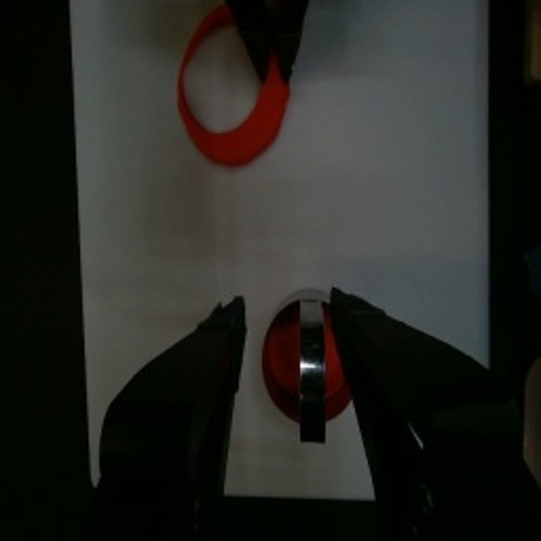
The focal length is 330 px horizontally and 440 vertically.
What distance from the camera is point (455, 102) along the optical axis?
194mm

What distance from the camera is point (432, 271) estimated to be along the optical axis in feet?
0.655

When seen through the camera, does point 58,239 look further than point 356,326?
Yes

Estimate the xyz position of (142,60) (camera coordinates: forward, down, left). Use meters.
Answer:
(0.206, -0.099, 0.079)

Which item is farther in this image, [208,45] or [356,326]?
[208,45]

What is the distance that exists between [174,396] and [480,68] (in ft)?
0.714

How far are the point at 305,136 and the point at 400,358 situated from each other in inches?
5.46

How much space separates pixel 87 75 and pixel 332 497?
25.6cm

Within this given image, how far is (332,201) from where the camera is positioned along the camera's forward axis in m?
0.201

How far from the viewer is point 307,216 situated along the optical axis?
202 mm

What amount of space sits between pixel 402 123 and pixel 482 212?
6.2 centimetres

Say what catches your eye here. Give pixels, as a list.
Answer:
- cutter (307, 375)

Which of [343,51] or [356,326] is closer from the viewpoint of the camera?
[356,326]

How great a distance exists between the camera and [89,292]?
21.4 centimetres

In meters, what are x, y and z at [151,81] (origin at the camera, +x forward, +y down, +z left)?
(0.206, -0.089, 0.073)

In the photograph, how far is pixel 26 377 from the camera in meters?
0.221

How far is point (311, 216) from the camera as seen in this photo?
0.663 ft

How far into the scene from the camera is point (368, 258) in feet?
0.662
